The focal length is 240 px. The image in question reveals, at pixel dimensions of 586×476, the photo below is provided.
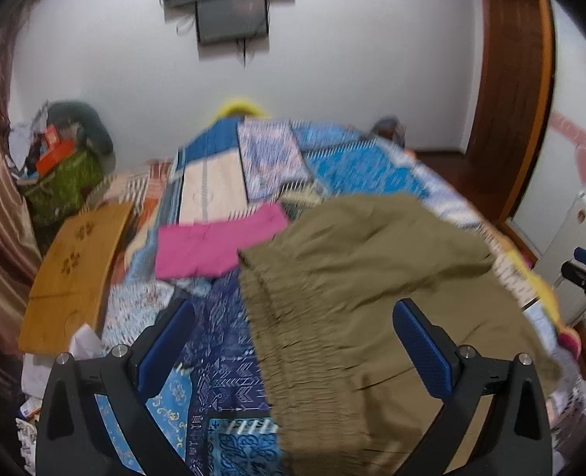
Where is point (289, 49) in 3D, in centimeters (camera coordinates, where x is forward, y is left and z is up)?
(110.2, 2.1, 112.6)

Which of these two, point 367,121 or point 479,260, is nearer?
point 479,260

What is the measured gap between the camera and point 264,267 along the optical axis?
27.8cm

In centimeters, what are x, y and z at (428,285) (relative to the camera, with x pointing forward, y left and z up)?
(26.6, -17.3, -6.2)

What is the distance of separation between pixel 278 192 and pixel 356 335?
0.384m

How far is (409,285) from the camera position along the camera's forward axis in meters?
0.257

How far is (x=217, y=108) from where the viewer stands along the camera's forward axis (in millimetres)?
1256

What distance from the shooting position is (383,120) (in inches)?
57.72

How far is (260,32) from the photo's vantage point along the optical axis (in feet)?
3.093

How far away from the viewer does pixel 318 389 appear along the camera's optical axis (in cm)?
16.6

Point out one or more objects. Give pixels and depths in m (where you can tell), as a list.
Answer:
- patchwork bedspread (351,168): 0.552 m
- wooden lap tray (74,270)
- folded pink cloth (214,242): 0.447 m
- cluttered green bag (63,176)

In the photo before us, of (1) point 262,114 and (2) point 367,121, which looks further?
(2) point 367,121

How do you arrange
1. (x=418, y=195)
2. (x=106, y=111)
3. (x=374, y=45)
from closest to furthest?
(x=418, y=195)
(x=106, y=111)
(x=374, y=45)

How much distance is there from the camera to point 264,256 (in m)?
0.307

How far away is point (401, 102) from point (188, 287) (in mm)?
1874

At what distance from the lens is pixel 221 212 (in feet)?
1.733

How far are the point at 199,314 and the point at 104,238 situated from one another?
443 millimetres

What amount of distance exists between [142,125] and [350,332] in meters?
1.594
